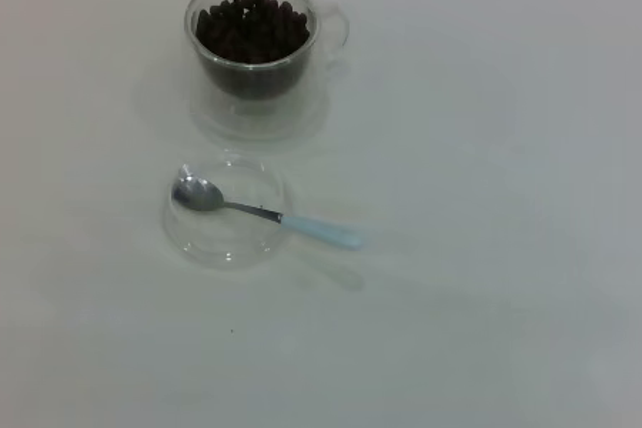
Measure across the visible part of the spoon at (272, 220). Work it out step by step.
Real span ≈ 12.3 cm
Endpoints: (176, 184), (348, 249)
Apparent span = sqrt((348 - 176)^2 + (249 - 184)^2) = 184 px
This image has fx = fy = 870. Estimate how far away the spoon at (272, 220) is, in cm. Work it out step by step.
Distance from the camera = focal length * real span / apparent span = 870 * 12.3 / 184 = 58.2 cm
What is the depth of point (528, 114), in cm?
62.9
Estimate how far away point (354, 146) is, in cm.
60.8
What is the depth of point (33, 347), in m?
0.516
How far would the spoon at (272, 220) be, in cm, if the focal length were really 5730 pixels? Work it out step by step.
Distance from the camera = focal length * real span / apparent span = 5730 * 12.3 / 184 = 383.0 cm
